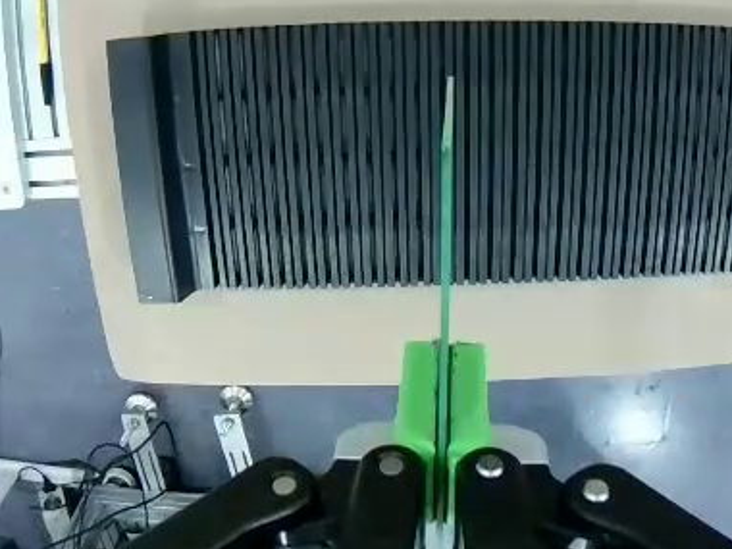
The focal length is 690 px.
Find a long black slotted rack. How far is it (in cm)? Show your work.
Location: (297, 160)
Opposite edges: (471, 22), (481, 284)
Size in pixels = √((481 - 471)² + (284 - 22)²) = 262 px
Actual size ≈ 17.7 cm
Distance from the camera = focal length × actual size / size in pixels = 690 × 17.7 / 262 = 46.6 cm
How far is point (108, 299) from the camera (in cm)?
48.9
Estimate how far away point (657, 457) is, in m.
1.65
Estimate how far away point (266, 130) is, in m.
0.43
